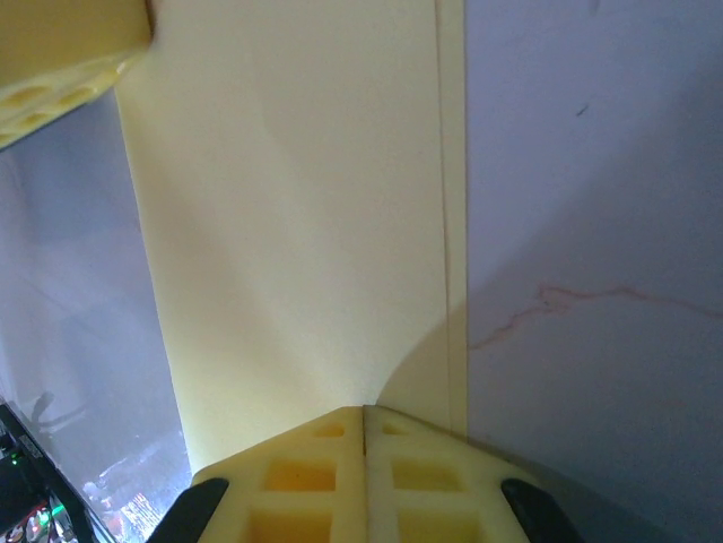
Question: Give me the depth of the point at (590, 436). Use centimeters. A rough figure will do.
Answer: 6 centimeters

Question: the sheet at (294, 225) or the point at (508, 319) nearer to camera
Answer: The point at (508, 319)

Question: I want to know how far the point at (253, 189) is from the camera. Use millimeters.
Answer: 93 millimeters

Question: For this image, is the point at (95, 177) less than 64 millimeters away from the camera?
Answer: No

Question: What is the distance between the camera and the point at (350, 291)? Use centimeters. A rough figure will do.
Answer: 8 centimeters

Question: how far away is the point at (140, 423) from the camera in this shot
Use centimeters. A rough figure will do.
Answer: 19 centimeters

